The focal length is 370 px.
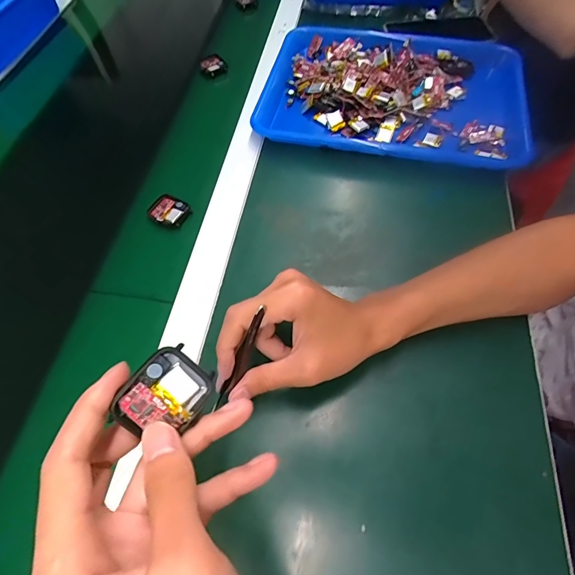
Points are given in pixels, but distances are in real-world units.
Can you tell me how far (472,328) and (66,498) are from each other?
31.7 centimetres

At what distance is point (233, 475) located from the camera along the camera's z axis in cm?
17.7

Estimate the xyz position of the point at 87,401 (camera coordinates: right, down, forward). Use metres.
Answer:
(-0.090, 0.051, 0.168)

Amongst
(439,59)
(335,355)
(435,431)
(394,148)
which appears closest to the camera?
(335,355)

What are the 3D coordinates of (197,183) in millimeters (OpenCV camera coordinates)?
(-164, -189, 673)

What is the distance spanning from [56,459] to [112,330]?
244 millimetres

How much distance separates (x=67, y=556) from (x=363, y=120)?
1.572 ft

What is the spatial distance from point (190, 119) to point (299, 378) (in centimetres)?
50.3

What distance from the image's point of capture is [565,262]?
0.308 m

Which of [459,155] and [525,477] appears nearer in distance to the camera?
[525,477]

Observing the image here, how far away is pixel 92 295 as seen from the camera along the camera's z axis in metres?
0.386

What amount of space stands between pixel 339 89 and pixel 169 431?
47.2cm

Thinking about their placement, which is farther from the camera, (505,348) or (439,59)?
(439,59)

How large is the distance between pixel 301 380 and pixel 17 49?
71.3cm

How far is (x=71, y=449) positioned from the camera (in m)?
0.153

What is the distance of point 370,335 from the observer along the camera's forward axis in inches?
11.32

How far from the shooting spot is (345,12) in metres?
0.621

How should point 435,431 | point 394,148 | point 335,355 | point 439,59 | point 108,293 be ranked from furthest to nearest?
1. point 439,59
2. point 394,148
3. point 108,293
4. point 435,431
5. point 335,355

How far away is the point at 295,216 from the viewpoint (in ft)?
1.404

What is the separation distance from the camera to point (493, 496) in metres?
0.290

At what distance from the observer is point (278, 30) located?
0.611m

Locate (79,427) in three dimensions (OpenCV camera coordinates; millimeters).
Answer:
(-90, 60, 160)
